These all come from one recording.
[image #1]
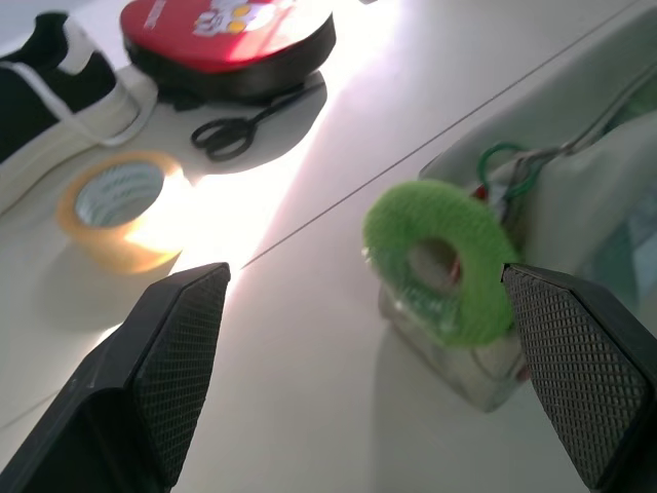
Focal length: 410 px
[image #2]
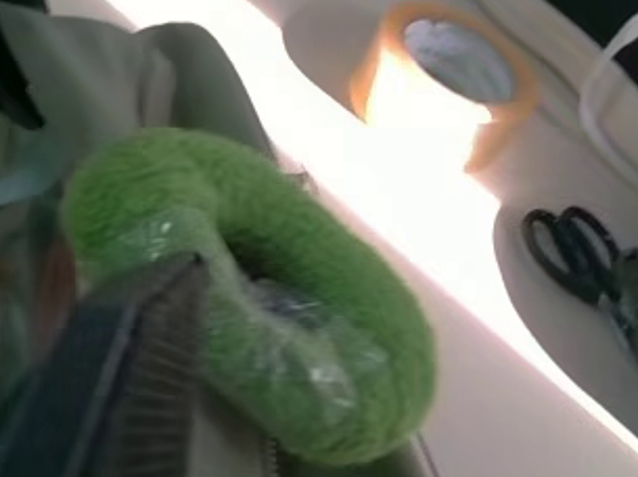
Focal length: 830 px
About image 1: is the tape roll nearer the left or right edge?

Left

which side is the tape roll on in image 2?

Right

